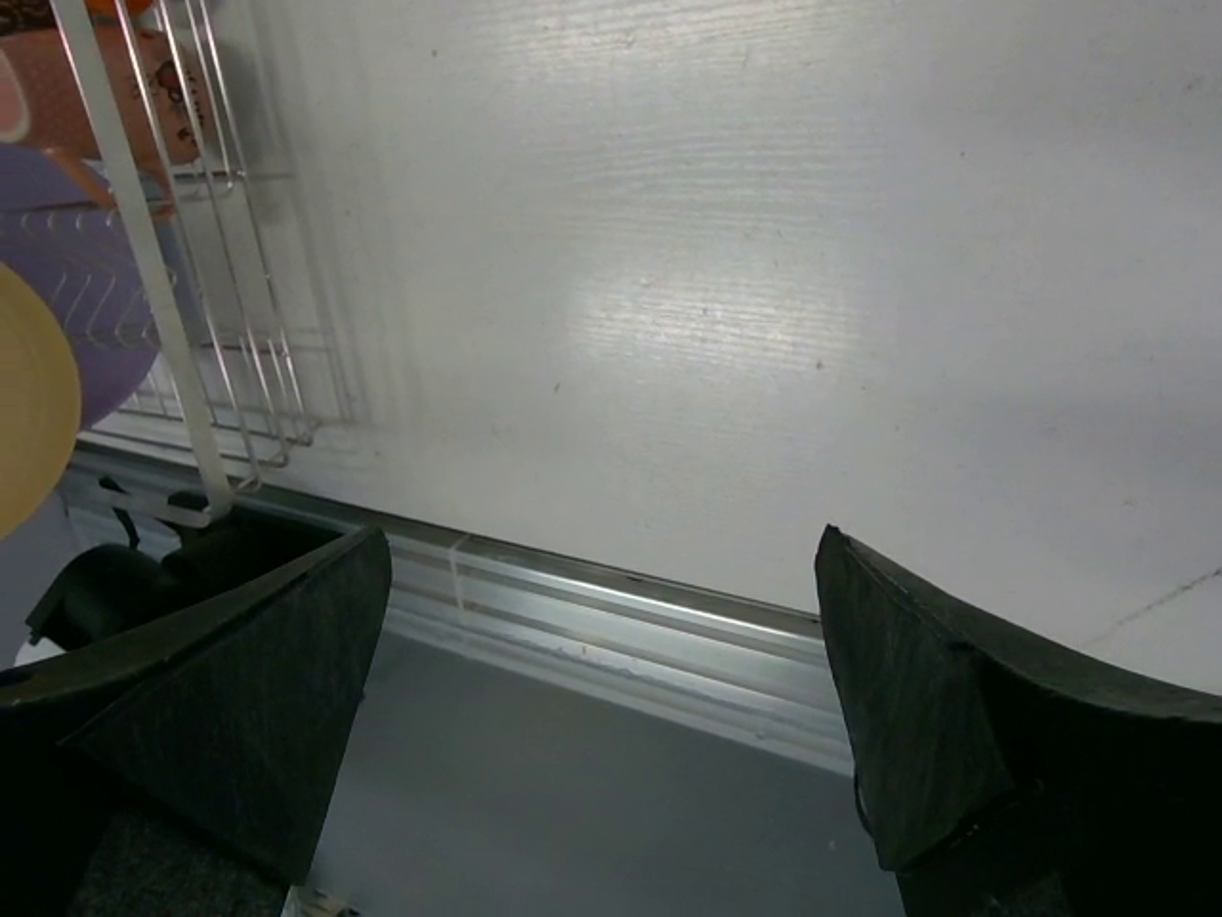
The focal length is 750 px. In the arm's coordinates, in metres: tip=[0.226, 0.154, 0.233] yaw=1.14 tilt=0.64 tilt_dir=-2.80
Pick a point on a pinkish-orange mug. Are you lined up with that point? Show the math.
Pinkish-orange mug: at (44, 115)
Going straight down, the gripper lands at: (854, 308)
Offset right in the picture ≈ -0.367 m
Offset up in the picture ≈ 0.079 m
Picture right, in the arm's axes = (cos(yaw), sin(yaw)) = (cos(1.14), sin(1.14)) = (0.418, 0.909)
Picture up, in the arm's axes = (-sin(yaw), cos(yaw)) = (-0.909, 0.418)
Move = offset right · picture right + offset up · picture up = -0.367 · (0.418, 0.909) + 0.079 · (-0.909, 0.418) = (-0.225, -0.301) m
Target = tip + move = (0.226, 0.154) + (-0.225, -0.301) = (0.001, -0.147) m
Distance to move = √((-0.225)² + (-0.301)²) = 0.376 m
Lined up (within 0.02 m)? 0.376 ≥ 0.02, so no
